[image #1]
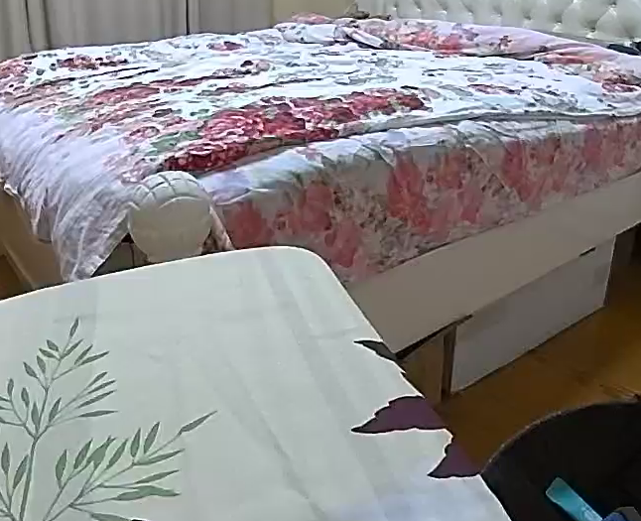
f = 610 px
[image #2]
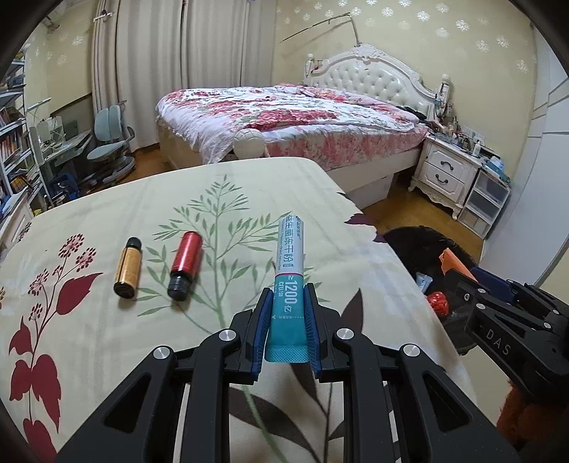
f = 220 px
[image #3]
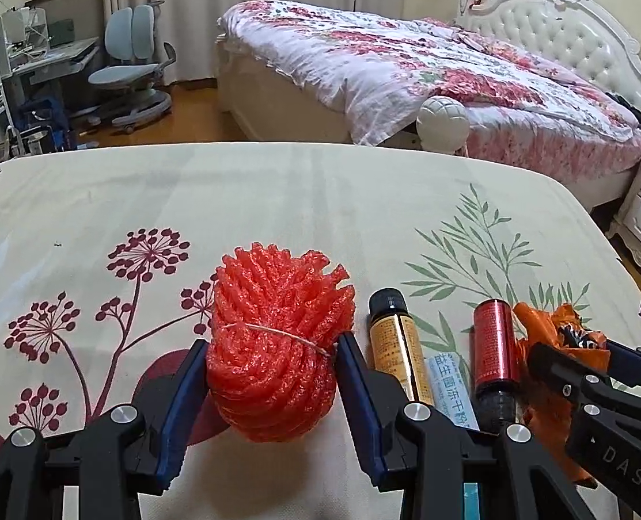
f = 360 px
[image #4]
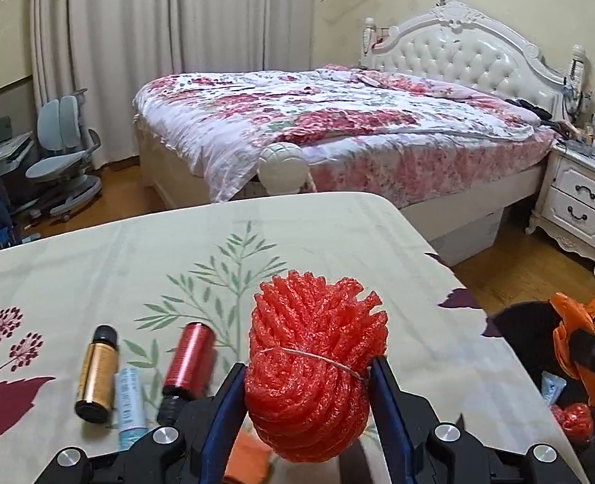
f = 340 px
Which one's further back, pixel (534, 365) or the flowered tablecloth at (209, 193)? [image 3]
The flowered tablecloth at (209, 193), I'd say.
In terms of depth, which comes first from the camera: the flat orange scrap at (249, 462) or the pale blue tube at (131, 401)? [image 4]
The closer one is the flat orange scrap.
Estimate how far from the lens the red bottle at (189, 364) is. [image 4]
About 18.4 cm.
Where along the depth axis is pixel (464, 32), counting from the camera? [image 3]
Approximately 177.8 cm.
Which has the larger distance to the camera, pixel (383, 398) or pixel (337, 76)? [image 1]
The farther one is pixel (337, 76).
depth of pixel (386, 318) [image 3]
Pixel (386, 318) sits about 16.8 cm away.
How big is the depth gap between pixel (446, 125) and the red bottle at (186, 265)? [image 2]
Close to 122.7 cm.
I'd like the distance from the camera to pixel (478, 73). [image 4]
About 188.7 cm.
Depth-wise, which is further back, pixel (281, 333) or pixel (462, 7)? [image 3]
Pixel (462, 7) is the more distant one.
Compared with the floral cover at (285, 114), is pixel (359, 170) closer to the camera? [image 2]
no
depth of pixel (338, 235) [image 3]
Around 24.3 cm.
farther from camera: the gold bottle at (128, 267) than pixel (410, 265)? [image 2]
no
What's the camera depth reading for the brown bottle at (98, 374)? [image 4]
Somewhere near 17.3 cm.
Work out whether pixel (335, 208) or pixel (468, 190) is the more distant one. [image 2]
The farther one is pixel (468, 190).
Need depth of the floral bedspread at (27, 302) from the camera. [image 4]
Looks like 26.3 cm.
